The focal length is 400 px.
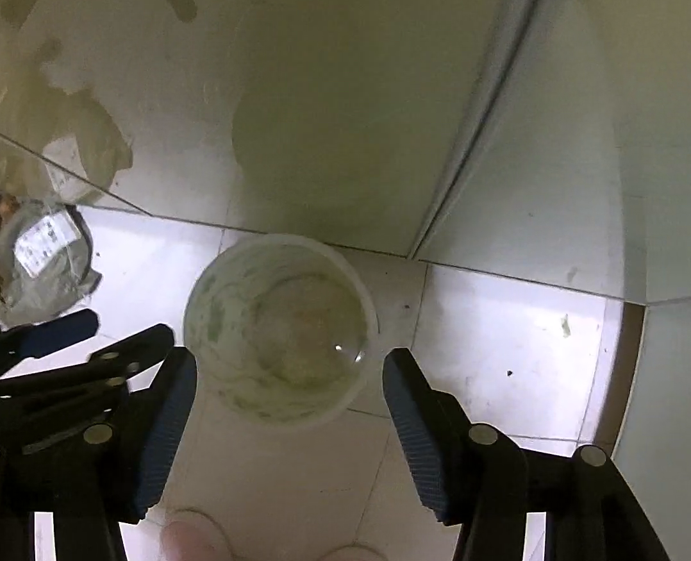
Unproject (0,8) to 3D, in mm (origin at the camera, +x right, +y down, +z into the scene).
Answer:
(-113, -93, 69)

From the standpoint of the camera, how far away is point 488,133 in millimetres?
137

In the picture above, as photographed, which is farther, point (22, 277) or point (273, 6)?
point (22, 277)

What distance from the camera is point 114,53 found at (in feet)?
0.359

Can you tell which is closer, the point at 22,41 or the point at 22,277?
the point at 22,41

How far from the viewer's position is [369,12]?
0.276 ft

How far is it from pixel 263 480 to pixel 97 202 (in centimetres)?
46.7

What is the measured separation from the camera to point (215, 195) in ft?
1.103

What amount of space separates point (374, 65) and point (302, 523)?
21.67 inches

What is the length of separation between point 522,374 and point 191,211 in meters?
0.468

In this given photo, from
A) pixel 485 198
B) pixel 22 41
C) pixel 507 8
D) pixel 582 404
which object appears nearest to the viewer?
pixel 507 8

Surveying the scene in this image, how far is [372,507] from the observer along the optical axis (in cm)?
47.3

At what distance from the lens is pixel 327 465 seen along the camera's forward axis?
1.580 feet

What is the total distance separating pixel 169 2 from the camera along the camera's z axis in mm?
84

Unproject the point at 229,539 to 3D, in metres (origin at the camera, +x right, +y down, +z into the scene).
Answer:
(-0.156, 0.389, 0.477)

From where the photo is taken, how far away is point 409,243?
38.6 centimetres

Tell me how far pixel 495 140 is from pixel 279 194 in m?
0.187

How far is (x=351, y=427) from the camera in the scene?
0.484 meters

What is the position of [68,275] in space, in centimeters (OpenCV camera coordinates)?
(-42.1, -0.3, 49.8)

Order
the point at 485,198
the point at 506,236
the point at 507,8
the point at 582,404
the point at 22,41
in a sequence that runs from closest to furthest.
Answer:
the point at 507,8 < the point at 22,41 < the point at 485,198 < the point at 506,236 < the point at 582,404

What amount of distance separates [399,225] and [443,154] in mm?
155

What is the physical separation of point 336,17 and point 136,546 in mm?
733

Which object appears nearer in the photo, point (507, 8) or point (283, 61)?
point (507, 8)
